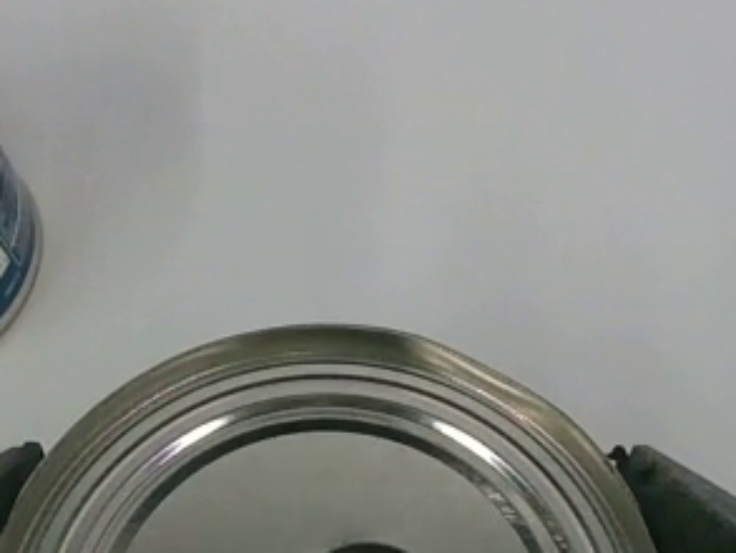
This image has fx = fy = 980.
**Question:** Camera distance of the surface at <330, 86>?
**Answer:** 301 mm

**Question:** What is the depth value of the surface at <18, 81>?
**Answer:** 314 mm

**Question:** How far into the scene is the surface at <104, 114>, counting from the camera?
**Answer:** 305 mm

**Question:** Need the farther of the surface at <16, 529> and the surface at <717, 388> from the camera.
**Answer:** the surface at <717, 388>

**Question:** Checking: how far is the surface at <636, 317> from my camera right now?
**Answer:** 254 mm

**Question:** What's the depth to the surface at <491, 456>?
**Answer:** 114 mm

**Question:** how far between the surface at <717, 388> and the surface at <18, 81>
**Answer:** 228 mm

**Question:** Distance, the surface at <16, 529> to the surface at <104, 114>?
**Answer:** 215 mm

